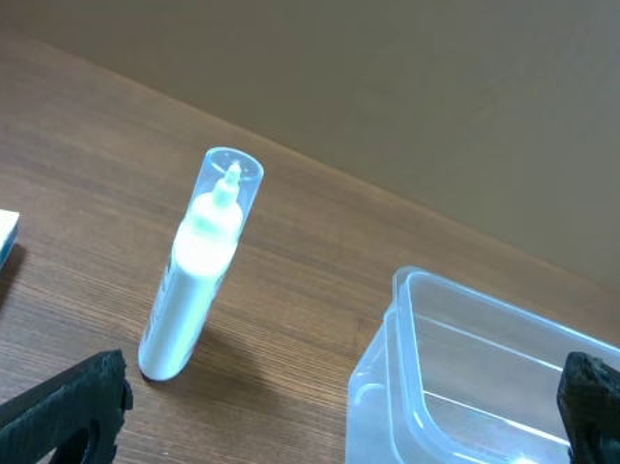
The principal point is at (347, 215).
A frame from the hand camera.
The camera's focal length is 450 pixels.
Question: In m, how far is the bottle from the fingertips along x, y and z, given camera axes x right, y down, z forward? Positive values mean it lies in that axis's positive direction from the fingertips.
Answer: (-0.057, -0.052, 0.126)

